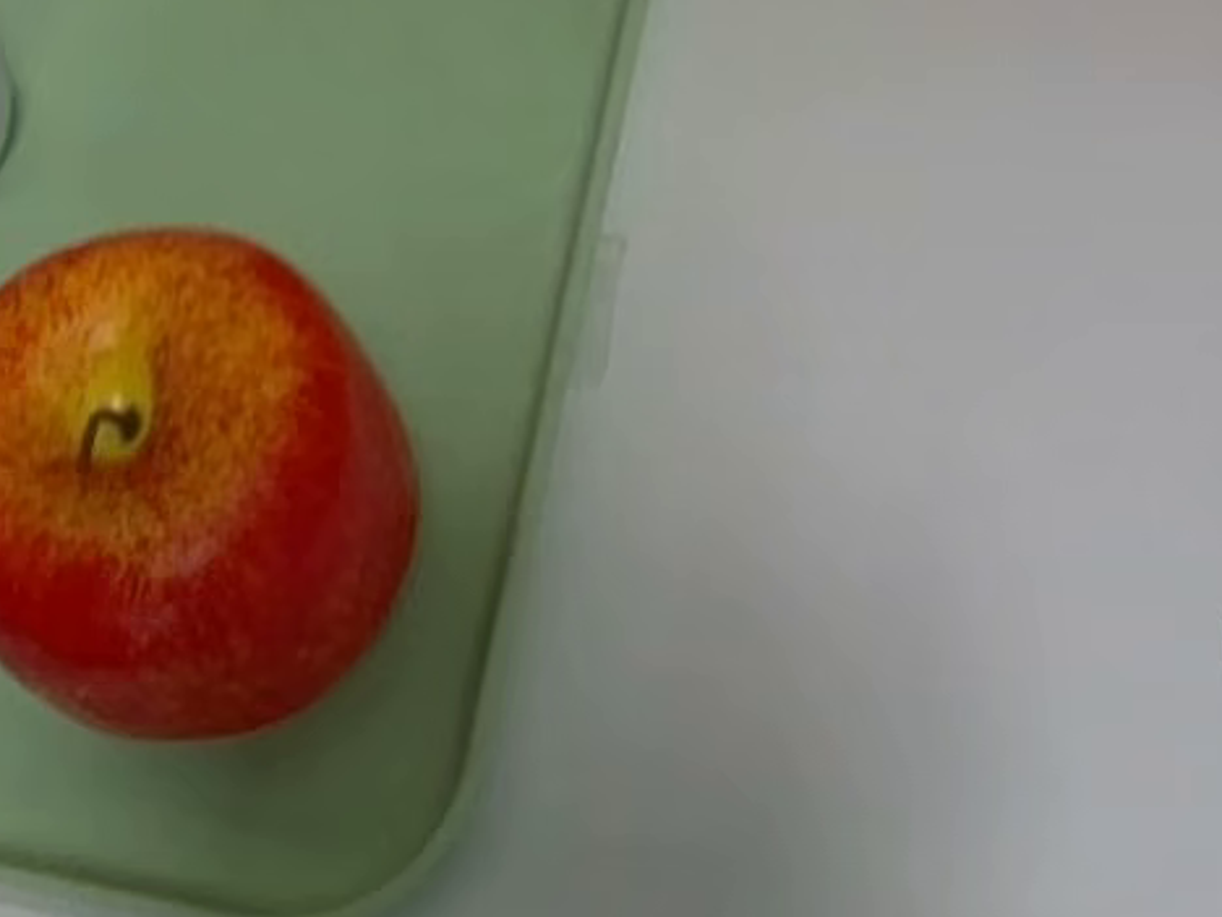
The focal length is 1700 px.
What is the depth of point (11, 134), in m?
0.35
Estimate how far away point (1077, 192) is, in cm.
30.0
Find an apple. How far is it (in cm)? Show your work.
Pixel: (163, 442)
Edge pixels: (2, 288), (329, 685)
Size in pixels = √((329 - 2)² + (685 - 288)²) = 514 px
Physical size ≈ 7.9 cm
Distance = focal length · physical size / size in pixels = 1700 · 7.9 / 514 = 26.1 cm
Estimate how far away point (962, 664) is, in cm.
28.3
